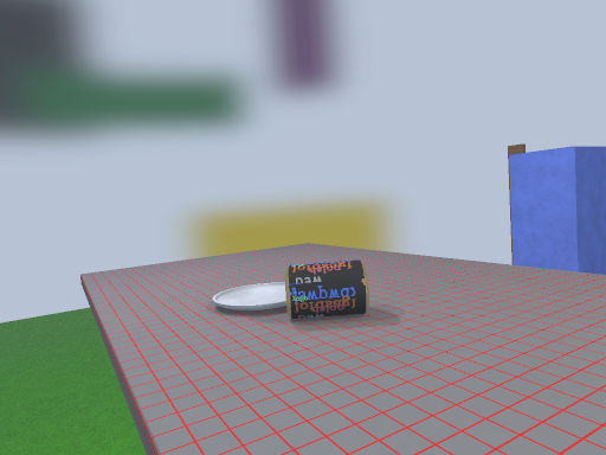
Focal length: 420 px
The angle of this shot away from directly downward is 86°.
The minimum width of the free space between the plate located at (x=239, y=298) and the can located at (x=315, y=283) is 0.01 metres.
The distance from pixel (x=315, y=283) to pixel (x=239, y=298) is 0.21 metres.
